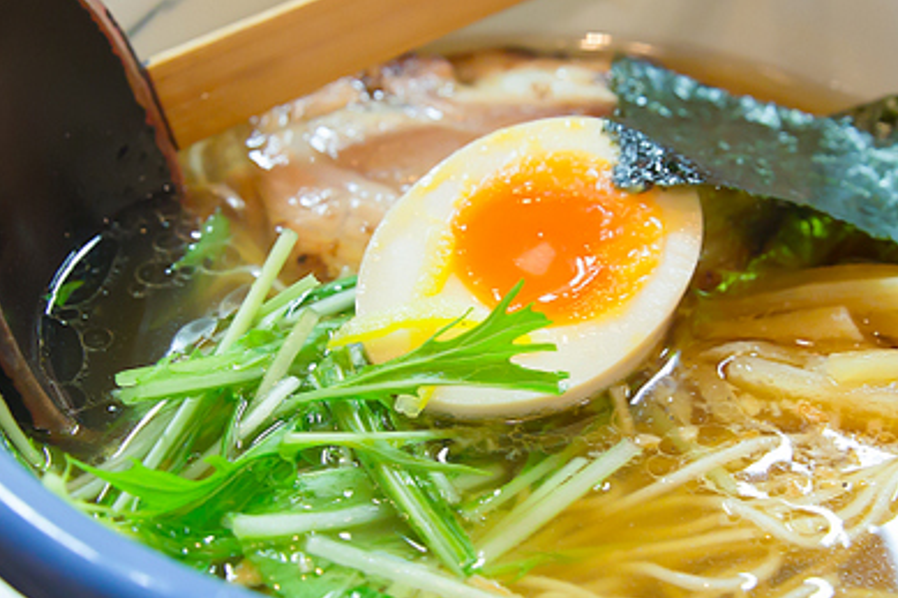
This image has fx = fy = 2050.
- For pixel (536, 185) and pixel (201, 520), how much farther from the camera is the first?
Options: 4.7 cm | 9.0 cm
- 4.7 cm
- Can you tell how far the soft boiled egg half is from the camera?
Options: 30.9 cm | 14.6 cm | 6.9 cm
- 30.9 cm
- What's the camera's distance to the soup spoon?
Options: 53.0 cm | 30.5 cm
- 30.5 cm
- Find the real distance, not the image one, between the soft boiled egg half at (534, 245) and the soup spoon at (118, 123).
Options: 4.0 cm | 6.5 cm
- 6.5 cm
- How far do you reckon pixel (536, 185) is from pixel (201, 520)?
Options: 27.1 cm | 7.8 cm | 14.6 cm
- 7.8 cm
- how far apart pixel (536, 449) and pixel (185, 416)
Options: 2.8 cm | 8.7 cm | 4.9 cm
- 4.9 cm
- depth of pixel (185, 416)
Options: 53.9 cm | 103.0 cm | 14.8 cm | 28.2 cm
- 28.2 cm
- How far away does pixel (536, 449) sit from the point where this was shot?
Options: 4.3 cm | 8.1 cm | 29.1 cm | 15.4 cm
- 29.1 cm
